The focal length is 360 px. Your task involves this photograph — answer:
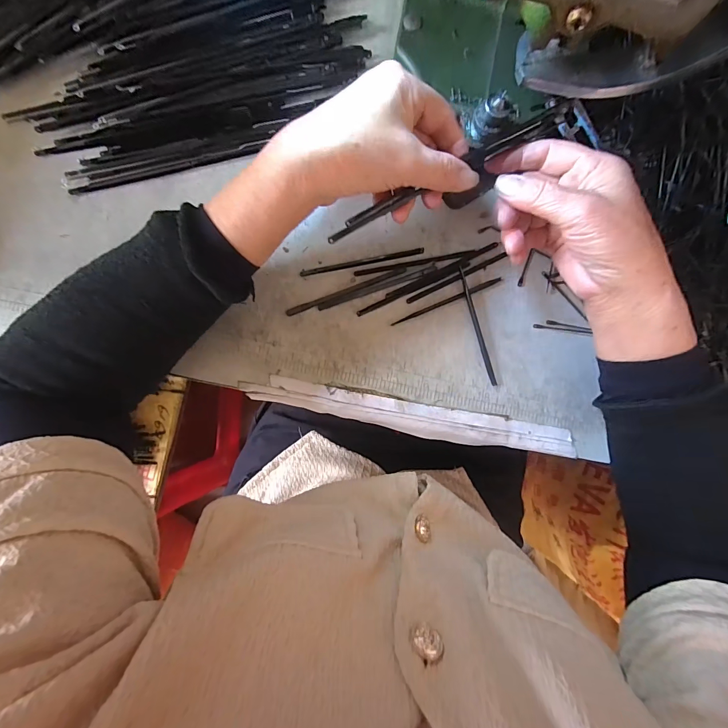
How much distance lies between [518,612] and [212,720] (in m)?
0.159

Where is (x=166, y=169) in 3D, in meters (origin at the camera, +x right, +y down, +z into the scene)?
(-0.154, -0.152, 0.283)

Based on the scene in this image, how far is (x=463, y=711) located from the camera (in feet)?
0.528

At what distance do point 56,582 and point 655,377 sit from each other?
34.2cm

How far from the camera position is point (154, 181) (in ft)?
0.924

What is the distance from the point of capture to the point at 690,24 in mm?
146

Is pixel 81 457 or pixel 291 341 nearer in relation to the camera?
pixel 81 457

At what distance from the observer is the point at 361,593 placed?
0.204 metres

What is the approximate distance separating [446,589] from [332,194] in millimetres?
236

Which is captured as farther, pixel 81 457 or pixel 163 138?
pixel 163 138

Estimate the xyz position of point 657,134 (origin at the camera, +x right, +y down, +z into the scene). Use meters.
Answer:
(0.231, -0.181, 0.286)

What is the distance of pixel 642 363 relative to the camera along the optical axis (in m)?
0.246

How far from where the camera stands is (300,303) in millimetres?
284

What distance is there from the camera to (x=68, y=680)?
0.390 ft

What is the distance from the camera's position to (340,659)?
0.578ft

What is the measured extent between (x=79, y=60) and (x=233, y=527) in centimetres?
35.3

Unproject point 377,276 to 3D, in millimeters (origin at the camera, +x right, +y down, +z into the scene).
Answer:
(11, -69, 289)

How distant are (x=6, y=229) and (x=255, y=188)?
227 millimetres

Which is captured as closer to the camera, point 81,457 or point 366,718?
point 366,718

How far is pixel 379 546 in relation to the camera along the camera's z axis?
23.0 cm

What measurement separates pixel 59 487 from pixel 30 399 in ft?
0.219

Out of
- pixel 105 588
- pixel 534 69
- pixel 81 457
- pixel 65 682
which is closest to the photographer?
pixel 65 682

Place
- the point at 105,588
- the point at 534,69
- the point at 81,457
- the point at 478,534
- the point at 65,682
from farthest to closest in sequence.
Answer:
the point at 478,534 → the point at 534,69 → the point at 81,457 → the point at 105,588 → the point at 65,682
